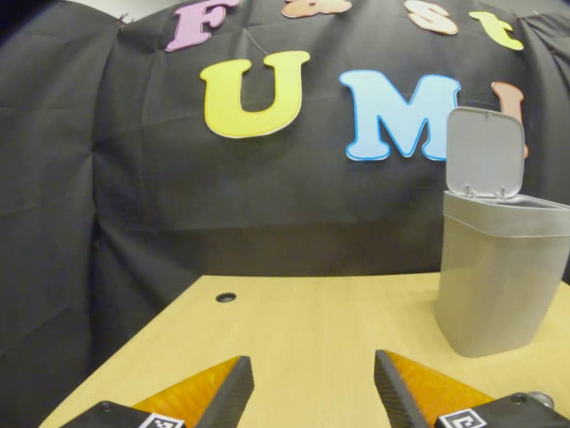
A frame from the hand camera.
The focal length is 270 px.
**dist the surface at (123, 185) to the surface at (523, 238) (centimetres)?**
110.2 centimetres

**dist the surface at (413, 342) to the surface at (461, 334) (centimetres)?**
9.7 centimetres

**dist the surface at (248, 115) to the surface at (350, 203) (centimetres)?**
42.5 centimetres

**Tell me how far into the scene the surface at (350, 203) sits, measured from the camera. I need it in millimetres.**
765 millimetres

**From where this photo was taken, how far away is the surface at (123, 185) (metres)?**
0.839 metres

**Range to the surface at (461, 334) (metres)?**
0.338 metres

